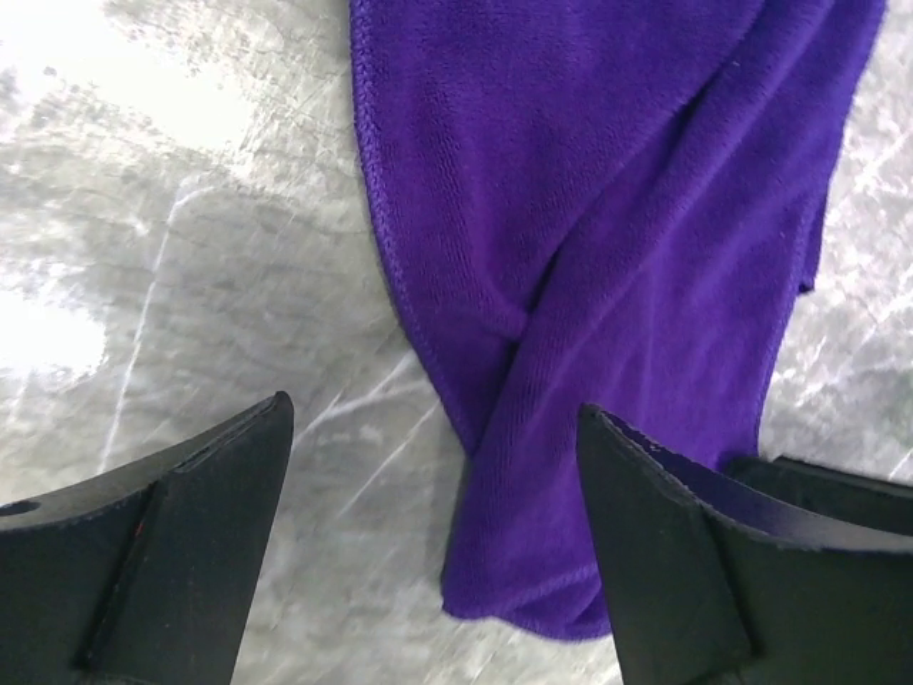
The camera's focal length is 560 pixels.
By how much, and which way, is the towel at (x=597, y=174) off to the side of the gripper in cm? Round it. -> Right 5 centimetres.
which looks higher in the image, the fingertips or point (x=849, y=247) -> Point (x=849, y=247).
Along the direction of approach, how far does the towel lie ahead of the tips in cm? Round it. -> About 7 centimetres.
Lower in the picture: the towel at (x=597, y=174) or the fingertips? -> The fingertips.
